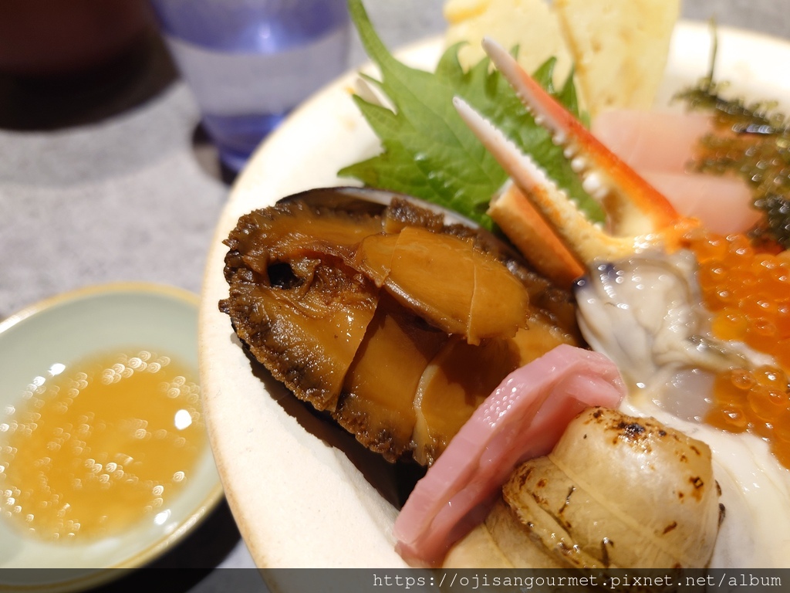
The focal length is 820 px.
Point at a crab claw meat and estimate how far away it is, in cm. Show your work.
Position in the image: (593, 170)
Edges: (483, 43), (649, 245)
Size in the image = sqrt((649 - 483)^2 + (245 - 43)^2) = 261 px
Actual size: about 5.3 cm
Depth = focal length * actual size / size in the image = 820 * 5.3 / 261 = 16.7 cm
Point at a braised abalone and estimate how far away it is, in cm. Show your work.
Position in the image: (387, 311)
Edges: (226, 264), (573, 340)
Size in the image = sqrt((573 - 226)^2 + (340 - 264)^2) = 355 px
Actual size: about 6.3 cm
Depth = focal length * actual size / size in the image = 820 * 6.3 / 355 = 14.6 cm
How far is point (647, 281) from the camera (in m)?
0.163
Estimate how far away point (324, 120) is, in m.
0.203
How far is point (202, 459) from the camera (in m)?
0.196
